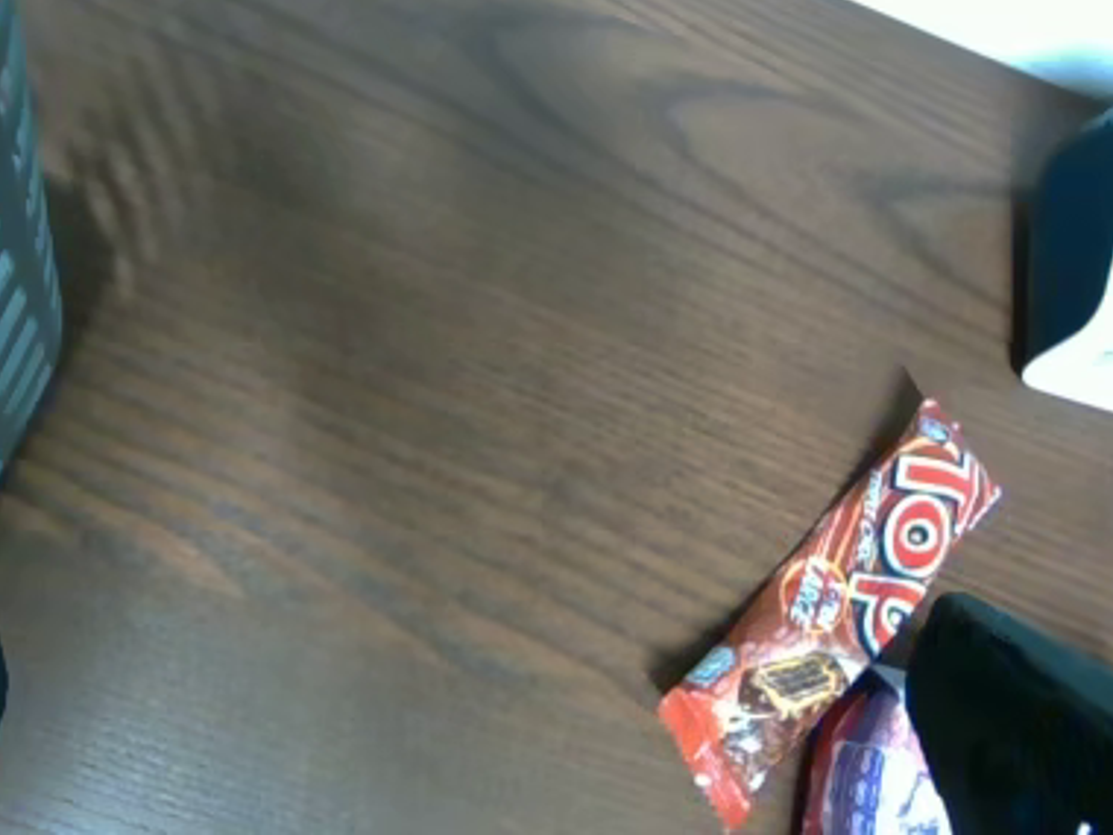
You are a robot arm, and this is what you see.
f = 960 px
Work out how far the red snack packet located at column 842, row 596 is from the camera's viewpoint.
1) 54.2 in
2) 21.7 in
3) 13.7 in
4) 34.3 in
3) 13.7 in

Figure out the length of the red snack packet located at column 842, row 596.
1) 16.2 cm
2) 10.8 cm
1) 16.2 cm

